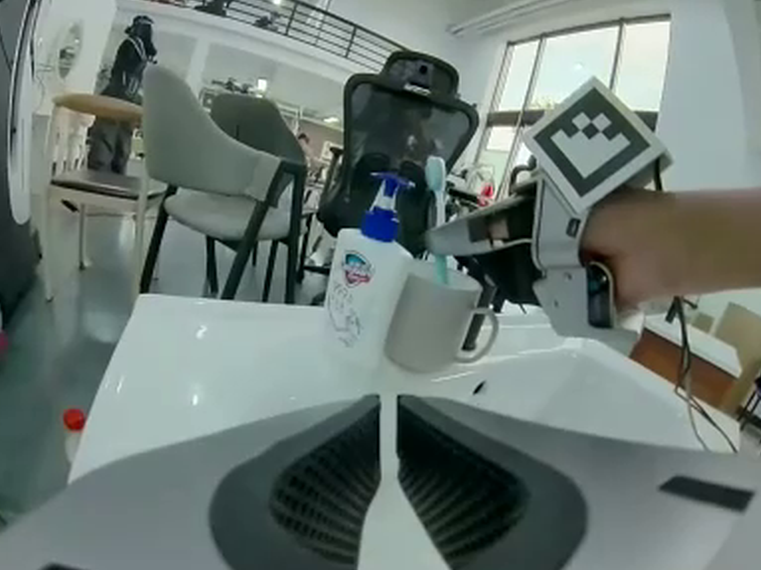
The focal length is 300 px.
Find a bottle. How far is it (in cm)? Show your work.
Location: (370, 263)
Edges: (347, 357), (393, 176)
Apparent size = √((393 − 347)² + (357 − 176)²) = 187 px
Actual size ≈ 16.4 cm
Depth = focal length × actual size ÷ apparent size = 300 × 16.4 ÷ 187 = 26.3 cm
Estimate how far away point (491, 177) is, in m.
5.18
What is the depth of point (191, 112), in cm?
55.8
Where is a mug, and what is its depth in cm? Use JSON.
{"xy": [432, 318], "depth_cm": 26.3}
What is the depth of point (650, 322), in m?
0.88
